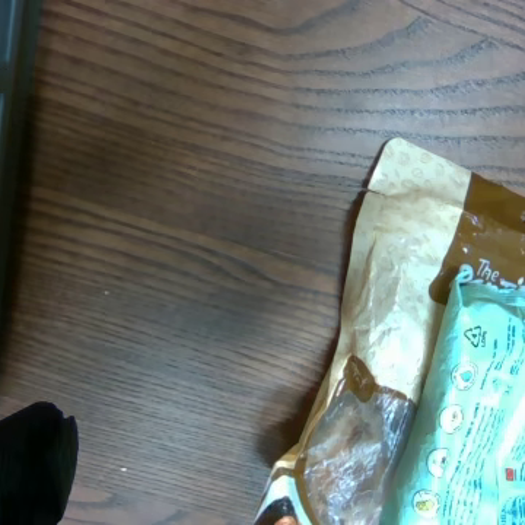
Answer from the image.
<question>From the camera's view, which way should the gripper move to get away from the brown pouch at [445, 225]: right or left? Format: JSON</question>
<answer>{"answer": "left"}</answer>
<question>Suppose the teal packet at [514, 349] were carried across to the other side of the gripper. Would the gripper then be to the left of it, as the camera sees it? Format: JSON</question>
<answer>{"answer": "no"}</answer>
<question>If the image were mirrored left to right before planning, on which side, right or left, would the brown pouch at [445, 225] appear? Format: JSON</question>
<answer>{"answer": "left"}</answer>
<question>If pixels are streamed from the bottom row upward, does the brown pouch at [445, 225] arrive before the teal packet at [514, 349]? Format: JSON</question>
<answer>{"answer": "no"}</answer>
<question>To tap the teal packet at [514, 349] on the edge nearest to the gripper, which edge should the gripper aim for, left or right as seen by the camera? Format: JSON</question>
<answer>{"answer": "left"}</answer>
